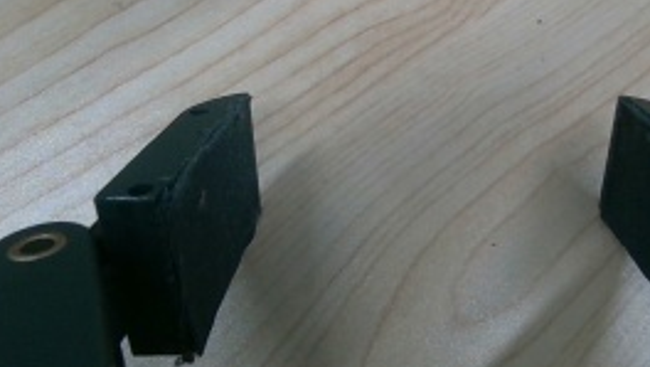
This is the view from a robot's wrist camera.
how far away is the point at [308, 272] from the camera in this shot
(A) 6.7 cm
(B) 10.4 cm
(B)
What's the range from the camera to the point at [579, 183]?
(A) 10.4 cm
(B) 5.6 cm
(A)
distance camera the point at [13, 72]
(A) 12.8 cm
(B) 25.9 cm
(A)
